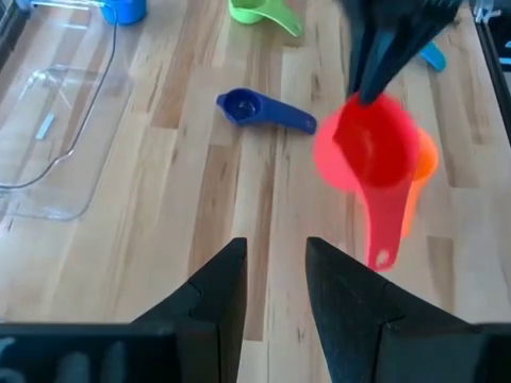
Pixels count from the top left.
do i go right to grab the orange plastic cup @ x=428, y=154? Yes.
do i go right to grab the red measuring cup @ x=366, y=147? Yes.
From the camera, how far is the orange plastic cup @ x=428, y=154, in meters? 0.399
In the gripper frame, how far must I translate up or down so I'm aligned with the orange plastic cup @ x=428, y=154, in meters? down 0.037
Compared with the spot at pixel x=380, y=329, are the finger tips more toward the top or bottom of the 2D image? Top.
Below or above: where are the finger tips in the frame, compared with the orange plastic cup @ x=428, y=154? Below.
